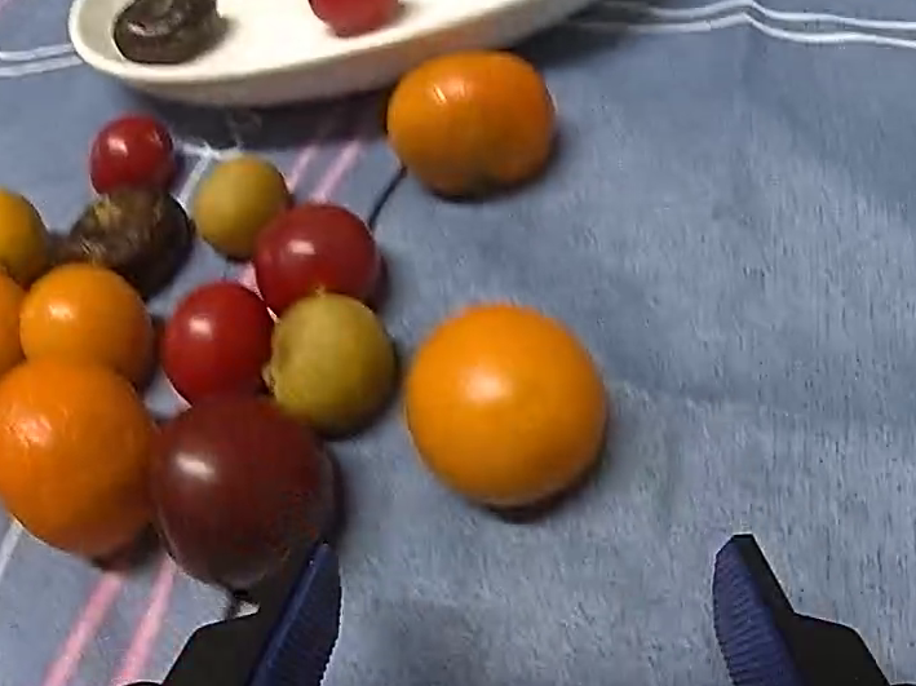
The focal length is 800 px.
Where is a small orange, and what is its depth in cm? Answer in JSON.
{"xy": [470, 120], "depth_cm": 18.8}
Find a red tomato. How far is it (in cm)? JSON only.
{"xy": [218, 330], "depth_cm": 16.9}
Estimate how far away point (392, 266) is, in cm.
19.9
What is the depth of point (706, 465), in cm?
15.5
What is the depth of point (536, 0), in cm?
21.2
